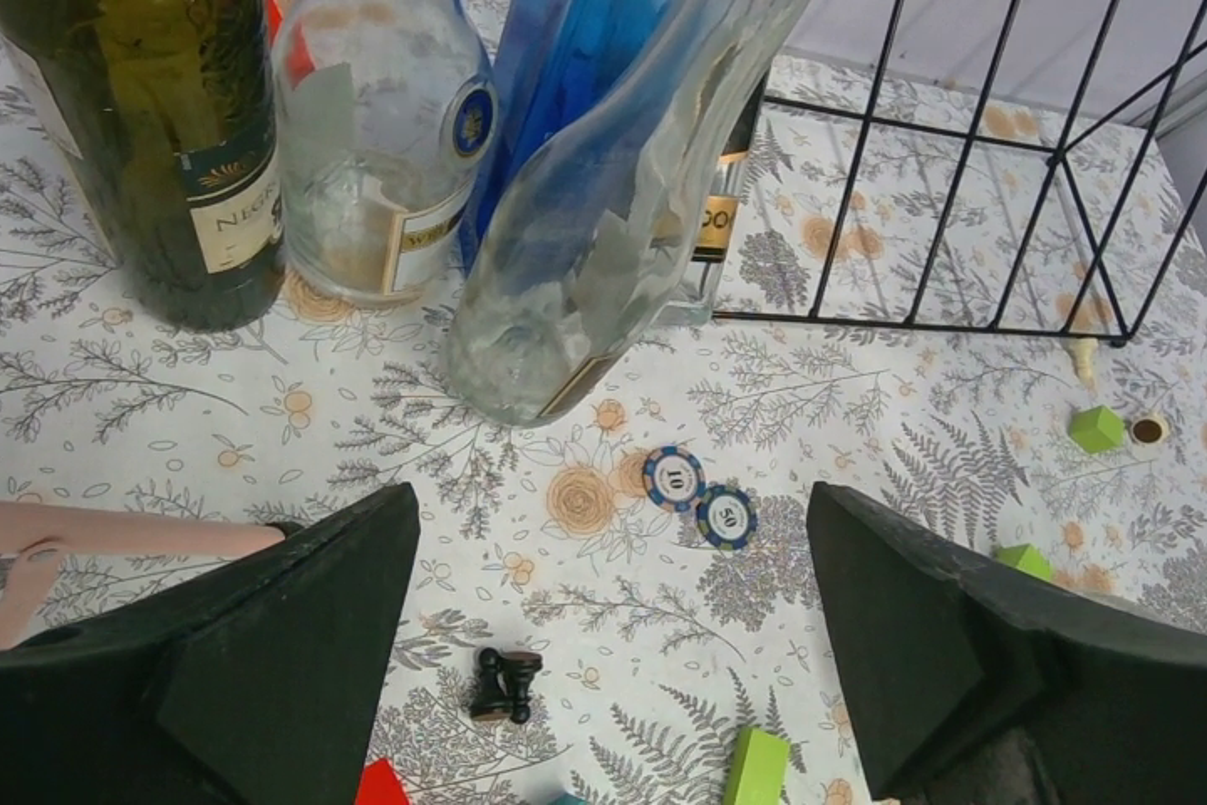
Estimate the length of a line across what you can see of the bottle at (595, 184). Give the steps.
True size ≈ 6.7 cm
Edge pixels: (534, 156), (696, 231)
Size in the image = √((696 - 534)² + (231 - 156)²) = 179 px
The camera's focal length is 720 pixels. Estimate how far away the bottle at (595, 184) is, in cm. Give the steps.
Distance = focal length · true size / size in the image = 720 · 6.7 / 179 = 26.9 cm
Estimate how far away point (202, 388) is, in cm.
35.3
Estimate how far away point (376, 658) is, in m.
0.12
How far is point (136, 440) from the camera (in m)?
0.34
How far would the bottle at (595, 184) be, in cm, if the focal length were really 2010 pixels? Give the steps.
Distance = focal length · true size / size in the image = 2010 · 6.7 / 179 = 75.2 cm
